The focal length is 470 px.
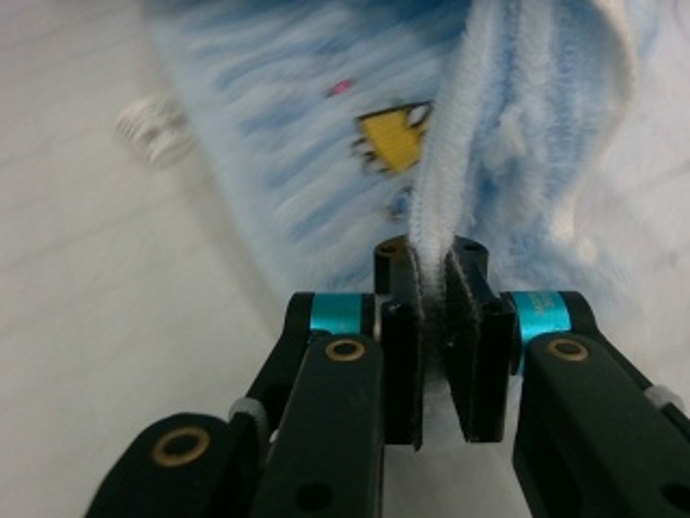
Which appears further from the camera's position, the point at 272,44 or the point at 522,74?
the point at 272,44

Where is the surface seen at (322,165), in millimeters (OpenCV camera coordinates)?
(-6, -27, 134)

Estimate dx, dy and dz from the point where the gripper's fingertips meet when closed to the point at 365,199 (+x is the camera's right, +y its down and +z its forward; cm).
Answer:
(-1.1, -2.2, 1.2)

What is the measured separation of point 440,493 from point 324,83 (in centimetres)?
11.8

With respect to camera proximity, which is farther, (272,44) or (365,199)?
(272,44)

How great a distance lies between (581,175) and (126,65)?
0.154m

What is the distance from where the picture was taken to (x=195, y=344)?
11.7 cm

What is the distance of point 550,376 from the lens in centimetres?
6.3

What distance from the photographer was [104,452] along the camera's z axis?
109 millimetres

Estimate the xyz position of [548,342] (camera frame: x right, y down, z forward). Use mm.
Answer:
(31, 13, 70)

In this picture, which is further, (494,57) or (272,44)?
(272,44)

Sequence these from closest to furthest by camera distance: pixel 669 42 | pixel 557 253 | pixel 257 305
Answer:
pixel 557 253, pixel 257 305, pixel 669 42

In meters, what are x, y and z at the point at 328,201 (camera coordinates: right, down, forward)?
(-0.004, -0.016, 0.128)

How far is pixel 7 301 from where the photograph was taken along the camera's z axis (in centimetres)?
13.1

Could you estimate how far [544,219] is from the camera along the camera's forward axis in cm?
9.8

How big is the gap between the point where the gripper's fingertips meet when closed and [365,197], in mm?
29

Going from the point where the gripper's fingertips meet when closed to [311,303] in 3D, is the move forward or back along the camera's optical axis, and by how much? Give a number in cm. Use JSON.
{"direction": "back", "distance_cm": 2.6}

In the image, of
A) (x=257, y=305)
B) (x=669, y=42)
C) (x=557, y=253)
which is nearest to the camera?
(x=557, y=253)

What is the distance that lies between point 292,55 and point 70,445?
0.419ft

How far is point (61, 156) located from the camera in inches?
6.02

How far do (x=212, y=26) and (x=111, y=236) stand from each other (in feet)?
0.284

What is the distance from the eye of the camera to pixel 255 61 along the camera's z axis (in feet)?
0.520

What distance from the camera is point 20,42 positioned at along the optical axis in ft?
0.602

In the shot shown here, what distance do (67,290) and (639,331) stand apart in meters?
0.144

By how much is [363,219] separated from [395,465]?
2.32 inches

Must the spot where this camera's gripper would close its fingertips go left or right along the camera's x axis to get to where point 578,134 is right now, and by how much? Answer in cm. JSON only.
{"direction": "right", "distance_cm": 3.9}

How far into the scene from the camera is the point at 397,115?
13.5 centimetres
